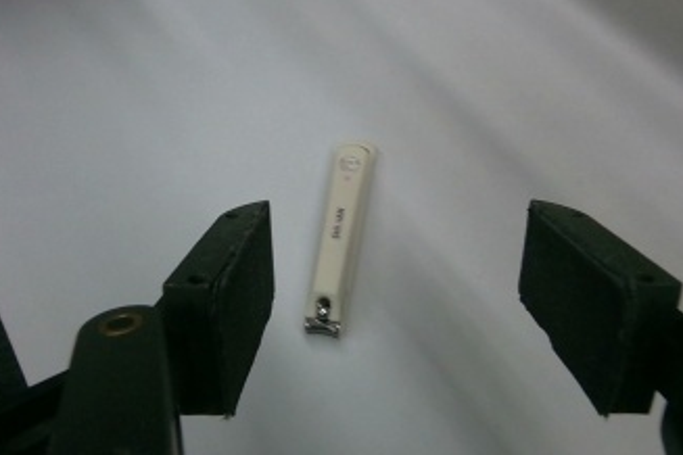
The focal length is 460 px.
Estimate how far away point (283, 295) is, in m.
0.15
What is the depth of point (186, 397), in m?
0.07
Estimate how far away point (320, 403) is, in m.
0.14
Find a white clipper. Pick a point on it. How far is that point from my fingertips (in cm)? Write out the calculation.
Where the fingertips would meet: pixel (396, 230), depth ≈ 11.2 cm
White clipper: pixel (356, 153), depth ≈ 17.0 cm
Forward = object depth - fingertip depth = 17.0 - 11.2 = 5.8 cm
Right of the fingertips ≈ -1.0 cm
Down from the fingertips ≈ -2.5 cm
Total distance = √(forward² + right² + down²) = √(5.8² + (-1.0)² + (-2.5)²) = 6.4 cm
